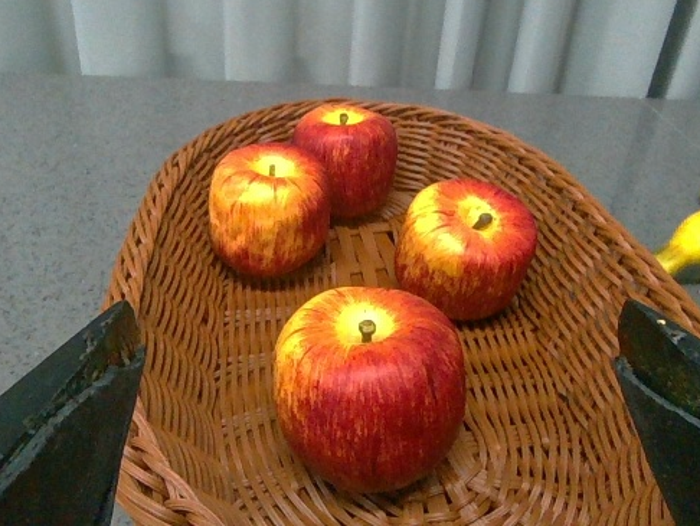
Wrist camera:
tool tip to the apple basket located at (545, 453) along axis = 7.1 centimetres
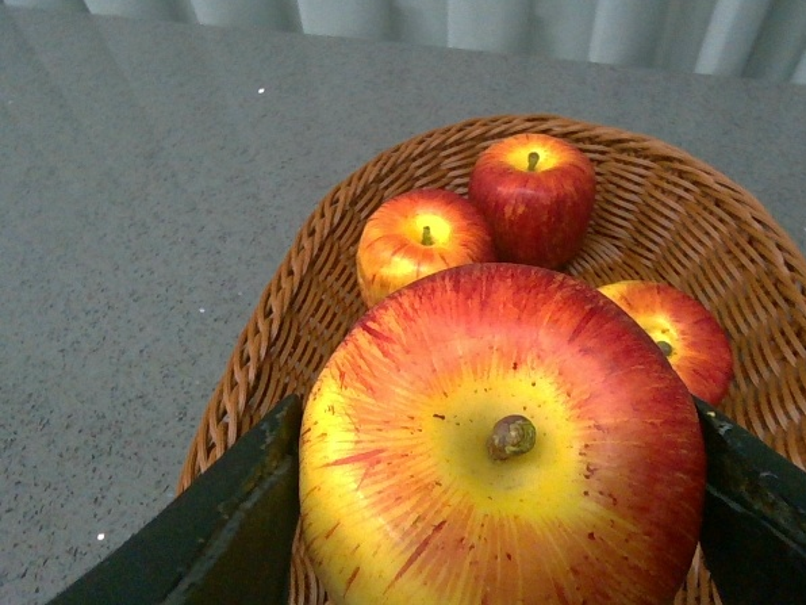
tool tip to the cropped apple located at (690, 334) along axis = 9.7 centimetres
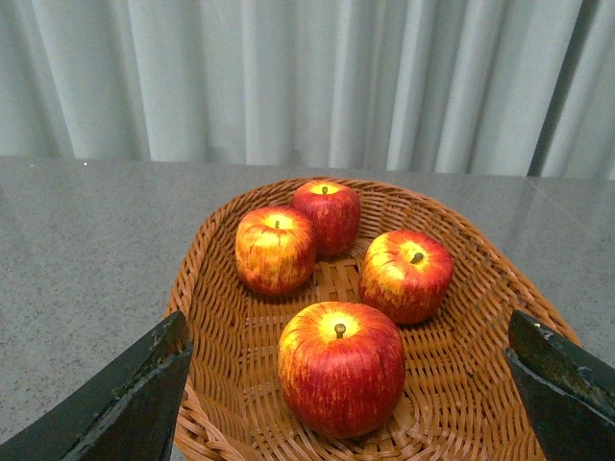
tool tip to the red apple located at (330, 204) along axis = 23.5 centimetres
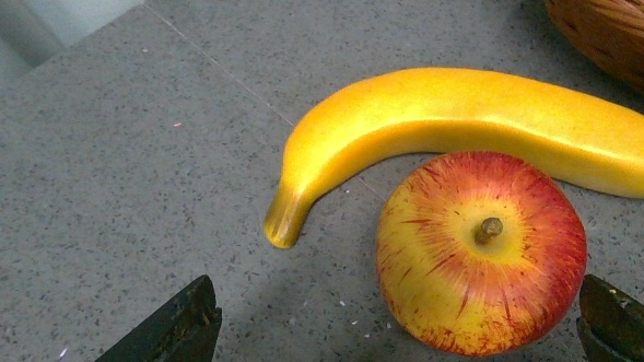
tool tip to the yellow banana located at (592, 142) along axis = 9.4 centimetres
